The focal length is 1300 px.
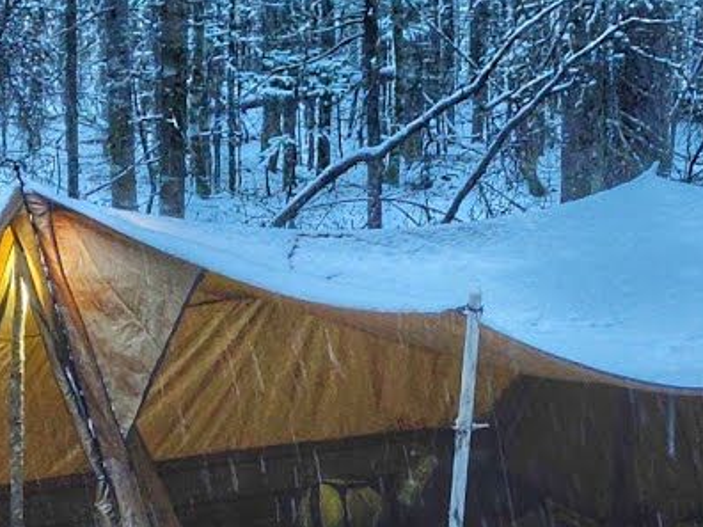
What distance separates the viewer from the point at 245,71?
22.8m

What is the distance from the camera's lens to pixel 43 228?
18.1ft

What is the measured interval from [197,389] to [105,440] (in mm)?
2053

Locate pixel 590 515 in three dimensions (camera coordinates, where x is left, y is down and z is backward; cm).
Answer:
(-134, 142, -725)

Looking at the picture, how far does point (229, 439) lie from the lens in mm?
7506

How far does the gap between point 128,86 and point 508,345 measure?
10001 millimetres

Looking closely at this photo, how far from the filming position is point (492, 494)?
7783mm

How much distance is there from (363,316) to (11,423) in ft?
5.73

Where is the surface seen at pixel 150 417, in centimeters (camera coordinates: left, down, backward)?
(112, 86, -715)

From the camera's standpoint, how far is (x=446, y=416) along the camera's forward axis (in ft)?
26.7

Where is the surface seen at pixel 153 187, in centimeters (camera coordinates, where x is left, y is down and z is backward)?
(212, -80, -1388)

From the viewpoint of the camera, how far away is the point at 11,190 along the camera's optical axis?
215 inches

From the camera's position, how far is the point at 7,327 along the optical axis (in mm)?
6247

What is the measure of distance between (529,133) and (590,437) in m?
4.12

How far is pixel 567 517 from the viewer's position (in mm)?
7154

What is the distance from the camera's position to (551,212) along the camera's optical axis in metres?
6.91
